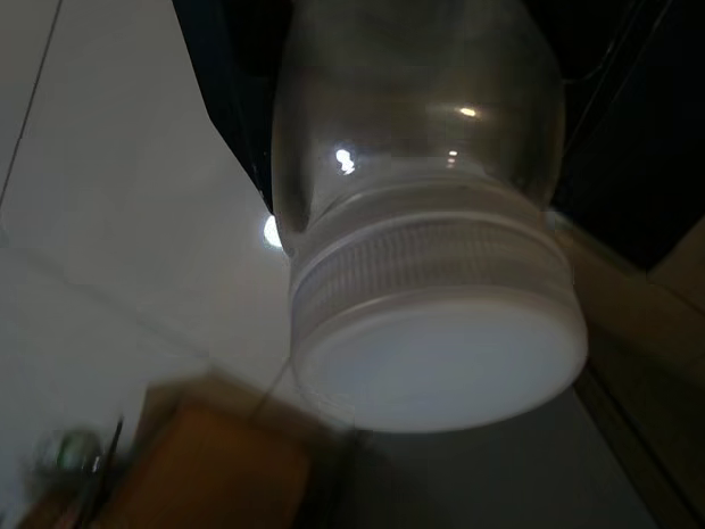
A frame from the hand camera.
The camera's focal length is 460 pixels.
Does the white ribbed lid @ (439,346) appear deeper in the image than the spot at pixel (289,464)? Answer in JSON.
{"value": false}
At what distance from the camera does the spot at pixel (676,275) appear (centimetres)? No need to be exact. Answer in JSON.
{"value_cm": 124}
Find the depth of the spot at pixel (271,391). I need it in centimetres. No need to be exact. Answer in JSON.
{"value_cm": 91}
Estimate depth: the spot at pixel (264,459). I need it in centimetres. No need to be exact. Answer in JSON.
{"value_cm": 87}
